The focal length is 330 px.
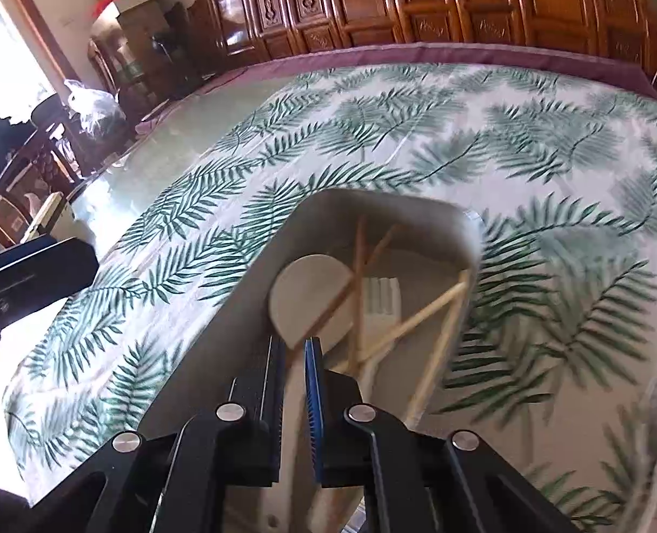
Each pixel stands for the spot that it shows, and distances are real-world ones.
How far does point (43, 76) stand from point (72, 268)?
2357 millimetres

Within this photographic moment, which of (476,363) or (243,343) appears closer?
(476,363)

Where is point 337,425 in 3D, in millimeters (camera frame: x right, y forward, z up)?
(3, 77, -40)

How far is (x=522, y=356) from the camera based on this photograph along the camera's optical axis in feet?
0.532

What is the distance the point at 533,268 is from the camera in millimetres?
194

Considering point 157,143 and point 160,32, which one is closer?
point 157,143

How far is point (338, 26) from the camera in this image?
3.449 ft

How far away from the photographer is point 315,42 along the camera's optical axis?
3.766ft

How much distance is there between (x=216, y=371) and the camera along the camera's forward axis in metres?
0.178

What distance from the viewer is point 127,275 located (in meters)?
0.321

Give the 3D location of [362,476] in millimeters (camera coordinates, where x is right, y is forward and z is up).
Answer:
(9, 67, -49)

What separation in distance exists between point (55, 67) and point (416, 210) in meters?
2.281

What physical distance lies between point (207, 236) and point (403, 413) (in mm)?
249

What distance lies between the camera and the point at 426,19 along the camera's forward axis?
0.867 metres

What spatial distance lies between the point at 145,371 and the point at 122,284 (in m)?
0.134

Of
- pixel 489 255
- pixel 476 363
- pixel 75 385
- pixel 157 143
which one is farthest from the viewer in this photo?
pixel 157 143

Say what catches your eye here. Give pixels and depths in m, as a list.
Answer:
- white fork [381, 299]: 0.193 m
- white spoon [311, 291]: 0.202 m
- metal tray [239, 291]: 0.185 m

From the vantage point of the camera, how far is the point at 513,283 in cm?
19.3
